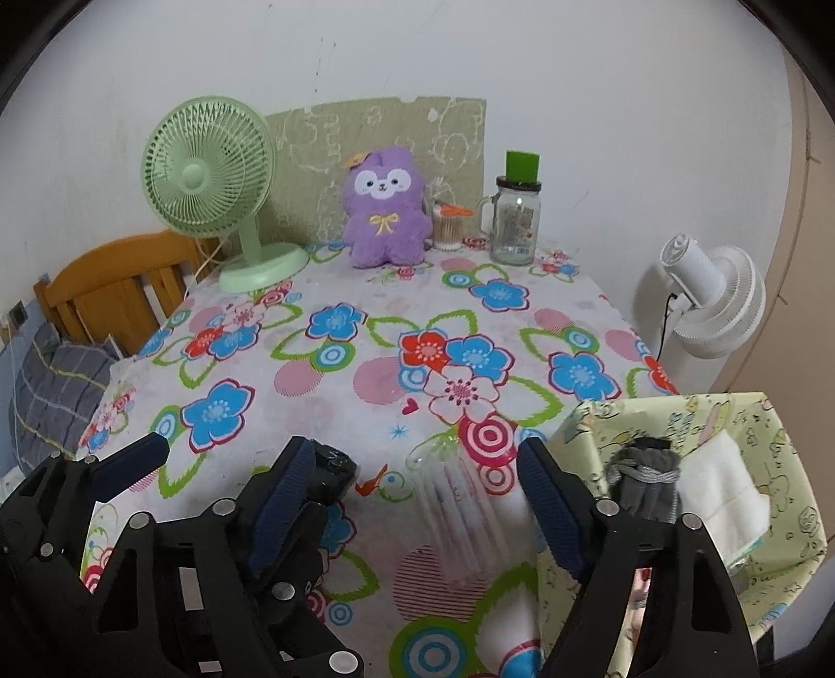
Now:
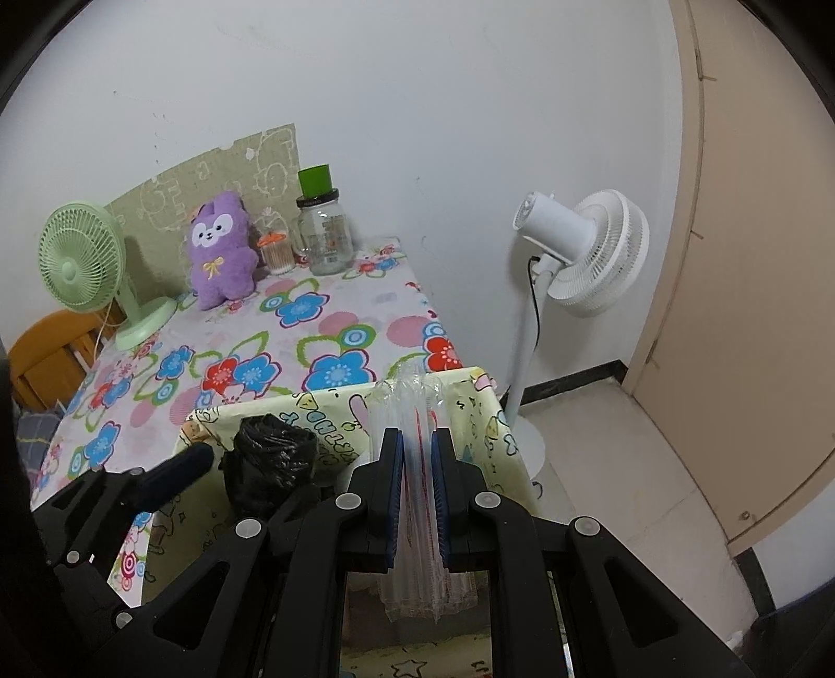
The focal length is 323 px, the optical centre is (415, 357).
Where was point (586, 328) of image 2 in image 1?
[674, 366]
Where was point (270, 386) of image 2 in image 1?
[509, 375]
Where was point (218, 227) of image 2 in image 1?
[393, 181]
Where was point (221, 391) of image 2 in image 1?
[438, 370]
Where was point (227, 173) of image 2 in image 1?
[402, 127]
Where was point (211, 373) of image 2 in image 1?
[410, 345]
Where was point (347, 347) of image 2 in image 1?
[577, 348]
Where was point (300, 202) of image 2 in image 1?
[502, 182]
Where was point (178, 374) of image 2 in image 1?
[348, 337]
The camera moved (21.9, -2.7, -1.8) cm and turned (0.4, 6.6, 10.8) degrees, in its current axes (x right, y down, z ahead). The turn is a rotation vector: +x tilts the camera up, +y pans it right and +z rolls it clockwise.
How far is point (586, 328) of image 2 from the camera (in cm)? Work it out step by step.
Same point in image 1: (674, 366)
Lens distortion: too large to triangulate
Depth by eye ≈ 97.5 cm
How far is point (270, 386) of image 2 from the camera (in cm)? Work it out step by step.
Same point in image 1: (509, 375)
Lens distortion: too large to triangulate
Depth by eye ≈ 33.1 cm
